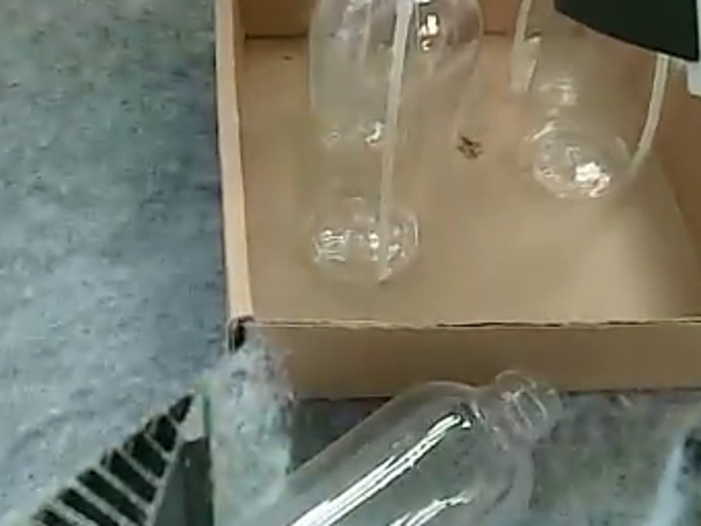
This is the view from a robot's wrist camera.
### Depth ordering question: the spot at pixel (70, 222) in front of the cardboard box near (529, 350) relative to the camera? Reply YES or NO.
NO.

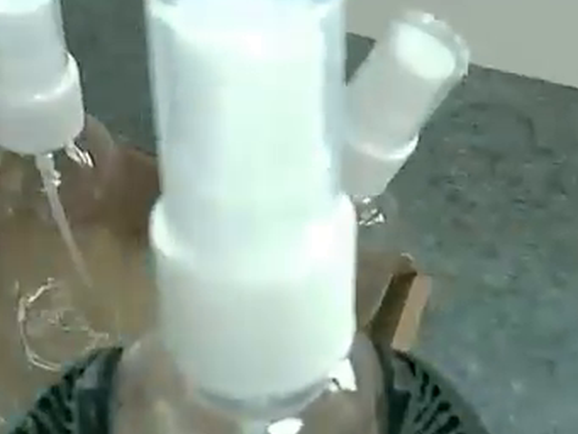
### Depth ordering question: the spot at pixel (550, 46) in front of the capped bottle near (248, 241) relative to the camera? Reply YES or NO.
NO.

